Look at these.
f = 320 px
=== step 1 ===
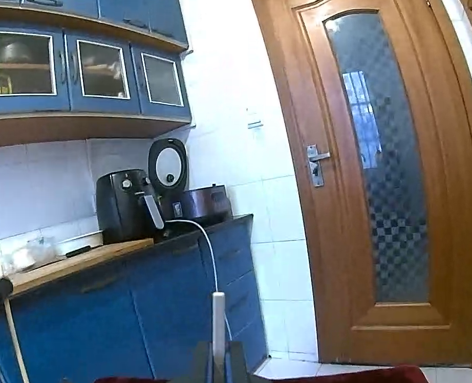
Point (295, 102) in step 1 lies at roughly 4.6 ft from the camera.
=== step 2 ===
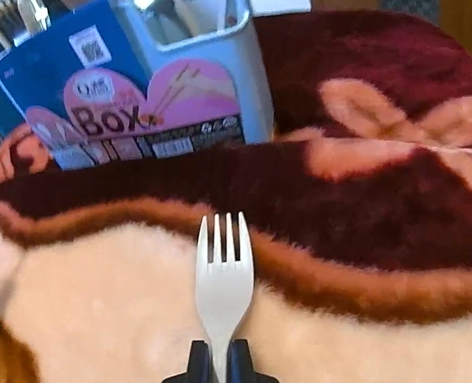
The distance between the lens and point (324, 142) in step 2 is 0.6 ft.
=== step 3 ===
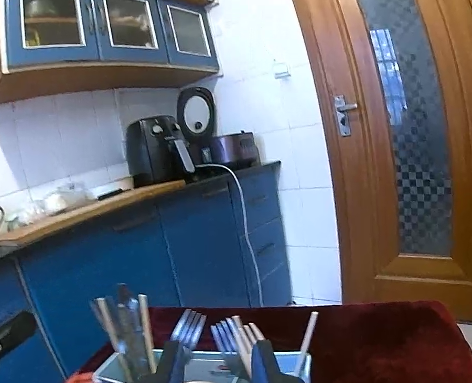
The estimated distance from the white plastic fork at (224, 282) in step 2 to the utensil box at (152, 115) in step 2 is 0.4 ft.
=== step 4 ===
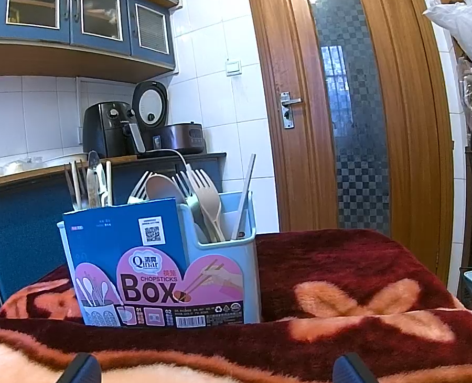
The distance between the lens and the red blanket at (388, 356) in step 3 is 1.1 ft.
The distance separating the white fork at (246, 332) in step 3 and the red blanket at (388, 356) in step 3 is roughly 0.8 ft.
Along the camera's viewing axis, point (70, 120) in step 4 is 4.7 ft out.
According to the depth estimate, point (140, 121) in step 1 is 4.6 ft from the camera.
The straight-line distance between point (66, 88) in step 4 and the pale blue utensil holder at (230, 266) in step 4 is 5.0 ft.
